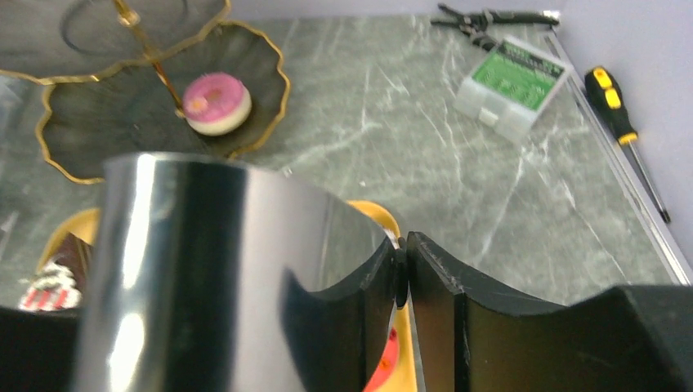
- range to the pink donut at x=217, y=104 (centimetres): 36
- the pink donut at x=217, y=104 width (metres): 0.07
